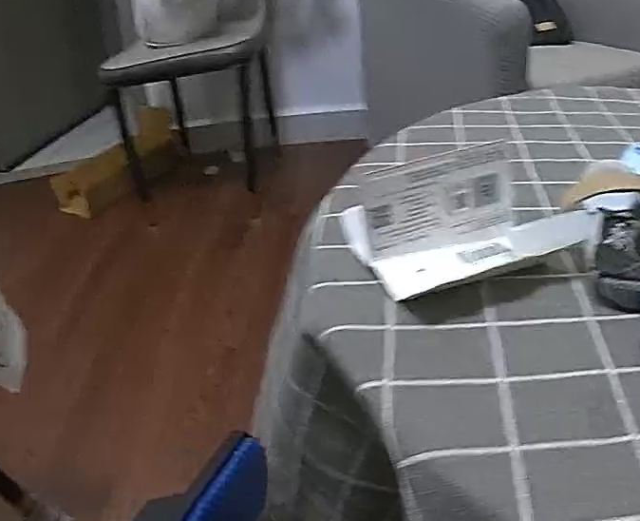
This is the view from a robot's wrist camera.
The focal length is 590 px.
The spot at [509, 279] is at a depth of 9.7 in.
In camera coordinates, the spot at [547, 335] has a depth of 8.4 in.
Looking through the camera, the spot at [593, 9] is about 50.2 in away.
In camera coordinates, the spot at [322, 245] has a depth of 11.6 in.
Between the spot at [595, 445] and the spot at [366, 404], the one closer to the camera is the spot at [595, 445].
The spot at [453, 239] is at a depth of 10.5 in.
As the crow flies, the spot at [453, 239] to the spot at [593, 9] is 52.7 in.
